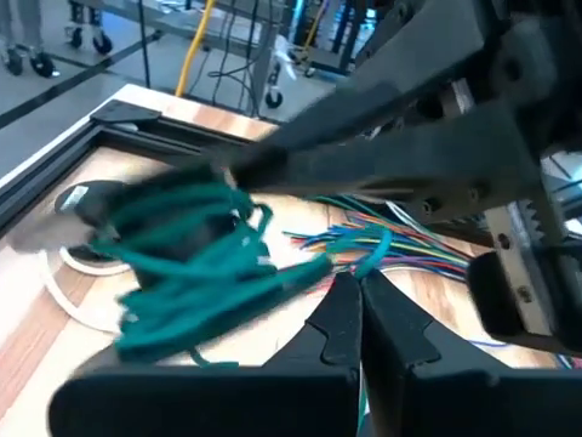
From the look of it, the spot at pixel x=416, y=265 is 41.9 centimetres from the camera.
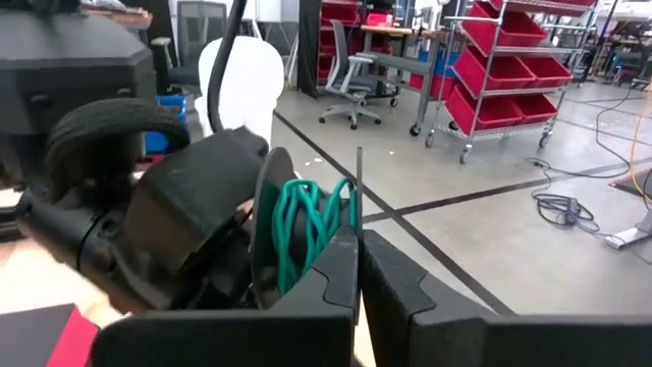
From the look of it, the spot at pixel x=503, y=233 is 187.8 centimetres from the camera.
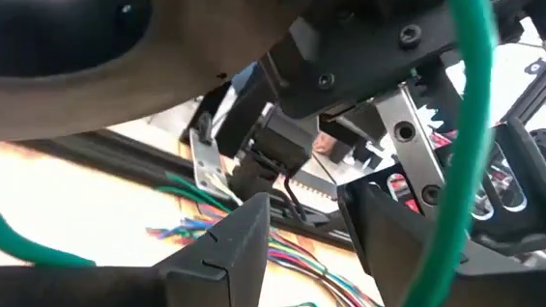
From the look of it, the spot at pixel x=336, y=102 is 9.8 centimetres from the camera.
